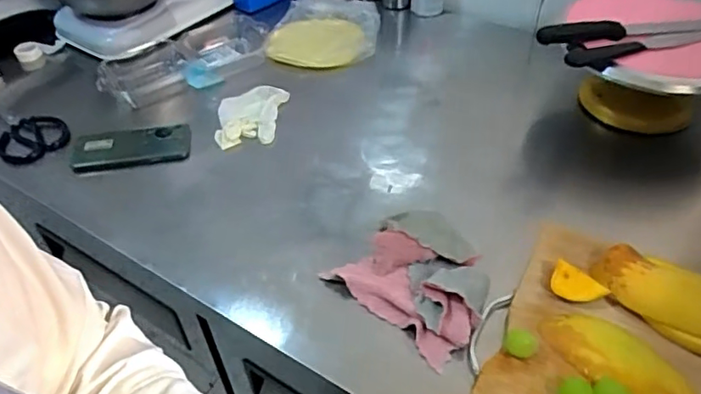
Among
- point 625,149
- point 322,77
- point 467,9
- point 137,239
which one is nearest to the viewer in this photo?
point 137,239

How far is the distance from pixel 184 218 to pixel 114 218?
9.5 centimetres

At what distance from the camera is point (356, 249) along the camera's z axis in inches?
26.85

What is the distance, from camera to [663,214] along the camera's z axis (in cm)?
81.8

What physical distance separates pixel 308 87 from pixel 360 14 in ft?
0.72

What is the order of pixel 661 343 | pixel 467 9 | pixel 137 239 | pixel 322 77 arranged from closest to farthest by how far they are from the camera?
pixel 661 343
pixel 137 239
pixel 322 77
pixel 467 9

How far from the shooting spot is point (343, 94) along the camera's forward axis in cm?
94.0

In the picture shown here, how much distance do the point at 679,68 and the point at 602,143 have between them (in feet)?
0.50

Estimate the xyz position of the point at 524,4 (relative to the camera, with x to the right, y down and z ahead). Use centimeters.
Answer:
(32.6, -36.1, 104.2)

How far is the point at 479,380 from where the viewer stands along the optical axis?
21.31 inches

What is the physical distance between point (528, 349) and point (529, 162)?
43.2 cm

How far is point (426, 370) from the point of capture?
0.57 metres

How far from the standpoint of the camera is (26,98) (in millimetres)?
955

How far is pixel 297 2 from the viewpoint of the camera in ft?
3.57

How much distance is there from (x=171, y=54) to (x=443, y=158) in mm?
508

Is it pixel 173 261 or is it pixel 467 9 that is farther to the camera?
pixel 467 9

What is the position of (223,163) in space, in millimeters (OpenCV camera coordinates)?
(-185, -49, 806)

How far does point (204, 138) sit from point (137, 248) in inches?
10.02

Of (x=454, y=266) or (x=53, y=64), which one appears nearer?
(x=454, y=266)

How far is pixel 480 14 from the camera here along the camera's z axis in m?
1.08

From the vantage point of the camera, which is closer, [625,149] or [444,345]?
[444,345]

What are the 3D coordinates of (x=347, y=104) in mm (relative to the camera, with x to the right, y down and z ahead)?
(-5, -153, 920)

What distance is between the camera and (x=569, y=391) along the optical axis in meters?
0.52
